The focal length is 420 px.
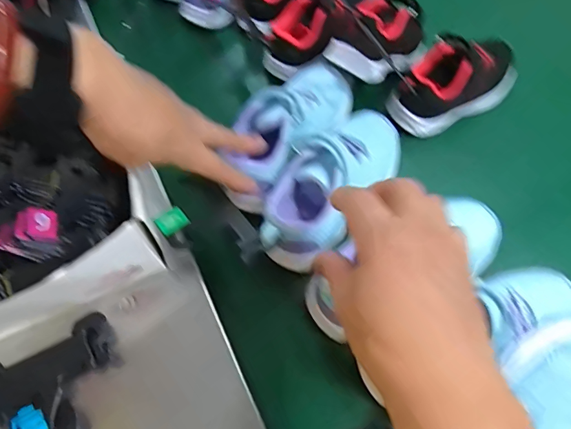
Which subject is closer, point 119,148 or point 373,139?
point 119,148

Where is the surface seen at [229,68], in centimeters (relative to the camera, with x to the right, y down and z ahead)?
(-7.1, -18.6, 53.9)

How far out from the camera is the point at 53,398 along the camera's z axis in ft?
1.02

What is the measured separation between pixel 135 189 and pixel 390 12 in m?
0.31

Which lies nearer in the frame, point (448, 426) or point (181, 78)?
point (448, 426)

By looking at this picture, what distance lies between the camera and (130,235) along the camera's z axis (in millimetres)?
303

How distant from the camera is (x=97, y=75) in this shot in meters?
0.23

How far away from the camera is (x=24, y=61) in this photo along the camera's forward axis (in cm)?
21.1

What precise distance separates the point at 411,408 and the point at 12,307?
0.27 metres

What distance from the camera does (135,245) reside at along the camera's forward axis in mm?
318

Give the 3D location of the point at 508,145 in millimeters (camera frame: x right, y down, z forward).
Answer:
(258, -80, 488)

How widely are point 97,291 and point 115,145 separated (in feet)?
0.46

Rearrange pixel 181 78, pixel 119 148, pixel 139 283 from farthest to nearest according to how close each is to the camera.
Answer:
1. pixel 181 78
2. pixel 139 283
3. pixel 119 148

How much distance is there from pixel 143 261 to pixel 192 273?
0.270ft

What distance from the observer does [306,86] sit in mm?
432

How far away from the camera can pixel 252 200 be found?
15.84 inches

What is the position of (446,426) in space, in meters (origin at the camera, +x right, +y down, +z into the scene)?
(0.058, 0.076, 0.152)

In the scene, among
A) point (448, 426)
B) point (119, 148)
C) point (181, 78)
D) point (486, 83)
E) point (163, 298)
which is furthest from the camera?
point (181, 78)

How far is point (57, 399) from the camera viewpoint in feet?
1.02

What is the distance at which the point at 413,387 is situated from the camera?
0.16 m

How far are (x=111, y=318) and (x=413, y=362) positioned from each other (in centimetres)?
29.5

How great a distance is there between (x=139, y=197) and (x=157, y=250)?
5.8 cm
